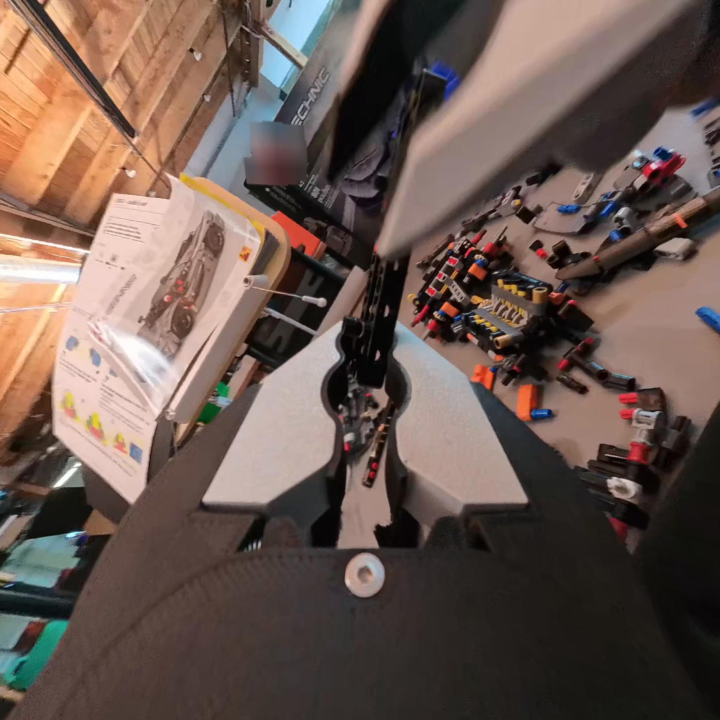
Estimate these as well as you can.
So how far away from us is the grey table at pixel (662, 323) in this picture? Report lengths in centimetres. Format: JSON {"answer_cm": 15.5}
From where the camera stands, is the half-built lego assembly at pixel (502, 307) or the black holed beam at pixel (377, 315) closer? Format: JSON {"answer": "black holed beam"}
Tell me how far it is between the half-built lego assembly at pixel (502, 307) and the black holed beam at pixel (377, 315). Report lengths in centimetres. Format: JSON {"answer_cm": 14.8}
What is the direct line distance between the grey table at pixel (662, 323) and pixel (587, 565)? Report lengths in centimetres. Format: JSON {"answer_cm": 16.1}
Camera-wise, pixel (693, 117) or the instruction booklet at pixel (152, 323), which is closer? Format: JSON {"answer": "pixel (693, 117)"}
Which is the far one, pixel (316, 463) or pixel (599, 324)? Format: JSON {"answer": "pixel (599, 324)"}
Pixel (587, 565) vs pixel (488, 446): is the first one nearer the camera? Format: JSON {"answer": true}
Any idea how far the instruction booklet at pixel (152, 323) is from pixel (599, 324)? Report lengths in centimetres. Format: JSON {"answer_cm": 46.9}
